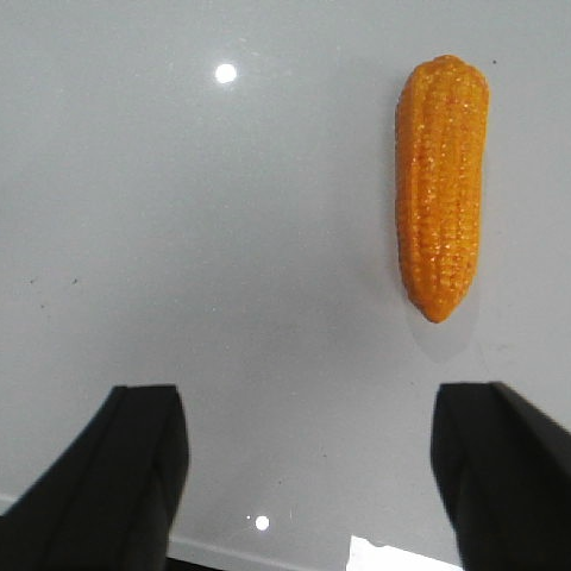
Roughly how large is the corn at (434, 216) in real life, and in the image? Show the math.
True size ≈ 13.5 cm
Edge pixels: (428, 319), (445, 56)
Size in pixels = √((445 − 428)² + (319 − 56)²) = 264 px
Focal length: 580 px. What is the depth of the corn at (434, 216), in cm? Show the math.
Depth = focal length × true size / size in pixels = 580 × 13.5 / 264 = 29.7 cm
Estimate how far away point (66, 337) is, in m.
0.313
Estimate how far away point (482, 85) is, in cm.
30.0
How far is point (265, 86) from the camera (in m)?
0.345
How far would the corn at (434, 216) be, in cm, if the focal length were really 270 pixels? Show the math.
Depth = focal length × true size / size in pixels = 270 × 13.5 / 264 = 13.8 cm
